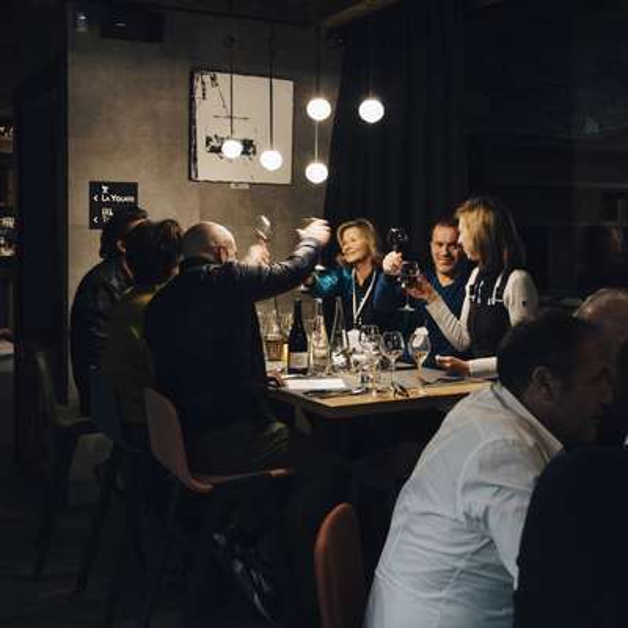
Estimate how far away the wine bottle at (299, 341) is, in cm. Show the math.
Edge pixels: (298, 299), (297, 373)
Actual span ≈ 33.4 cm
Apparent span = √((298 − 297)² + (373 − 299)²) = 74 px
Focal length ≈ 1020 px
Distance = focal length × actual span / apparent span = 1020 × 33.4 / 74 = 460.4 cm
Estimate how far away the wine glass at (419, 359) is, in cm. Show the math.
Edge pixels: (418, 327), (418, 386)
Actual span ≈ 22.7 cm
Apparent span = 386 − 327 = 59 px
Distance = focal length × actual span / apparent span = 1020 × 22.7 / 59 = 392.4 cm
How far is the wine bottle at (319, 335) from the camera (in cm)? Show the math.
Edge pixels: (318, 298), (319, 372)
Actual span ≈ 31.3 cm
Apparent span = √((319 − 318)² + (372 − 298)²) = 74 px
Distance = focal length × actual span / apparent span = 1020 × 31.3 / 74 = 431.4 cm
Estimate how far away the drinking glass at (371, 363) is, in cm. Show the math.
Edge pixels: (372, 325), (372, 393)
Actual span ≈ 26.5 cm
Apparent span = 393 − 325 = 68 px
Distance = focal length × actual span / apparent span = 1020 × 26.5 / 68 = 397.5 cm
